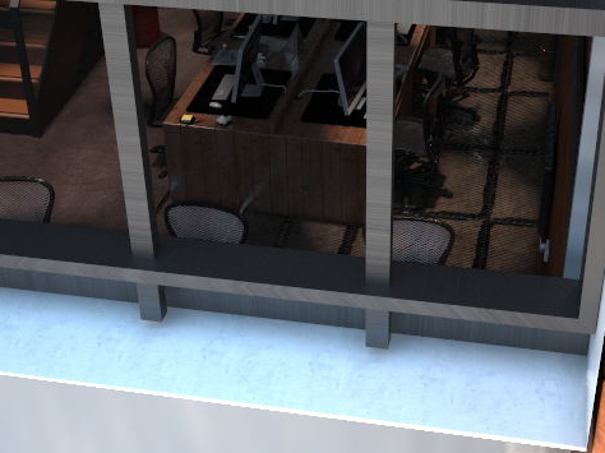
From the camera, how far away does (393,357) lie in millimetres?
2999

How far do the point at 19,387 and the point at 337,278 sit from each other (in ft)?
4.94

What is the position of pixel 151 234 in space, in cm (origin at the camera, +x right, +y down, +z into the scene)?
(-39, 2, 293)

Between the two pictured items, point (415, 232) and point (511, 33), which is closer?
point (415, 232)

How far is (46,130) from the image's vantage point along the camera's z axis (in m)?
10.3

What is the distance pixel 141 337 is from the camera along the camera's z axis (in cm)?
310

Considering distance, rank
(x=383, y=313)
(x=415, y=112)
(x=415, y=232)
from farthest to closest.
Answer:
(x=415, y=112) > (x=415, y=232) > (x=383, y=313)

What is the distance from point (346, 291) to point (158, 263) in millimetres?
502

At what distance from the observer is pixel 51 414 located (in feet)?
12.9

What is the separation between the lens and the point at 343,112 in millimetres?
8979

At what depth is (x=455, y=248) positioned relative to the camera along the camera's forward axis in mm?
8716

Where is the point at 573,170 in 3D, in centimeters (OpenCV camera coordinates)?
(101, -21, 421)

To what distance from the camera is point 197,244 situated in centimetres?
302

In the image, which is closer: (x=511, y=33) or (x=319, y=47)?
(x=319, y=47)

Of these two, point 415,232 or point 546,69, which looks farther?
point 546,69

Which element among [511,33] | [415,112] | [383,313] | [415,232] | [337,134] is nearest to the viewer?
[383,313]

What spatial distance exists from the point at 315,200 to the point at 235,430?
17.4 feet

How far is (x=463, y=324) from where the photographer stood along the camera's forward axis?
3.01 metres

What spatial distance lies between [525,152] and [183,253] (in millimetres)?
7248

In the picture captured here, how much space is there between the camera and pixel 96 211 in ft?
30.4

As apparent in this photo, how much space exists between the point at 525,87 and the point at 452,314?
8352 millimetres

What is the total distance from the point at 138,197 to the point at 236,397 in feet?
1.86

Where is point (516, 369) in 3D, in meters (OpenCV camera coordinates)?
(0.56, 0.37, 2.95)
